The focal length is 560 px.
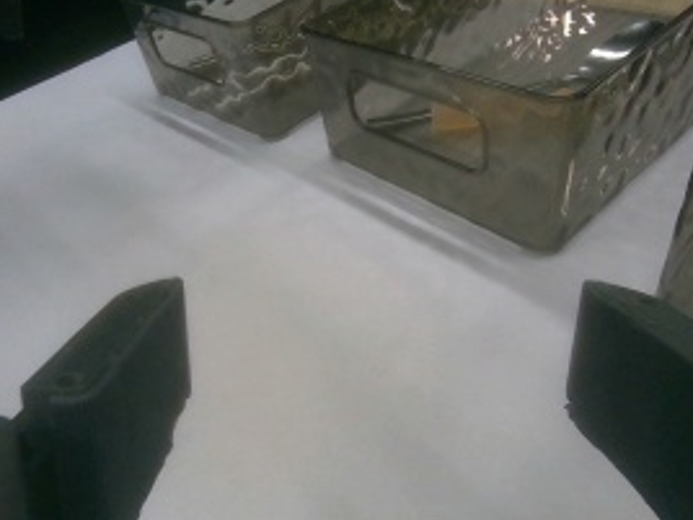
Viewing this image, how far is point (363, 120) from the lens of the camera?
297 mm

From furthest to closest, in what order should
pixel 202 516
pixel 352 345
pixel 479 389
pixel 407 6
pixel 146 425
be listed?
1. pixel 407 6
2. pixel 352 345
3. pixel 479 389
4. pixel 202 516
5. pixel 146 425

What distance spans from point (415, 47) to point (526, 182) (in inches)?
6.20

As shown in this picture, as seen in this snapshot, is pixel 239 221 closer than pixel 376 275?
No

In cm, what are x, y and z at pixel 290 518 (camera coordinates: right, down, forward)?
(-1.8, 8.5, 18.2)

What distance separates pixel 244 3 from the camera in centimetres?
47.0

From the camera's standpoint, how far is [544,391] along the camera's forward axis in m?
0.203

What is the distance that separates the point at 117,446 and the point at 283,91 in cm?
30.7

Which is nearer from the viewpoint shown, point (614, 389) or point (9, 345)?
point (614, 389)

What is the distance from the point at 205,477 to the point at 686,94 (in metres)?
0.273

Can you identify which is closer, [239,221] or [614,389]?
[614,389]

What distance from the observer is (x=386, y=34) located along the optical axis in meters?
0.329

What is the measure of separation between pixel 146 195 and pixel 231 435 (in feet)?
0.606

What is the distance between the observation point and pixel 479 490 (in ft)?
0.593

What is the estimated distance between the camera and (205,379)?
0.753 feet

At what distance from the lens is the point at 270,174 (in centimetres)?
33.3

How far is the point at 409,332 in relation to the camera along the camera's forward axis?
0.232 m

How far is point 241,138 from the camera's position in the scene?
14.52 inches

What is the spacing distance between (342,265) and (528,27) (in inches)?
10.52

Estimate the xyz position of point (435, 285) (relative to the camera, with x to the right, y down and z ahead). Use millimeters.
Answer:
(39, 12, 249)

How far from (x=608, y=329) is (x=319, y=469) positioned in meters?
0.134

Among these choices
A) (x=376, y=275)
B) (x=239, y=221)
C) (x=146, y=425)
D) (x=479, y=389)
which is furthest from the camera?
(x=239, y=221)

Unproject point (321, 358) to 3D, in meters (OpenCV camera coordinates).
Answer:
(-0.010, 0.040, 0.229)
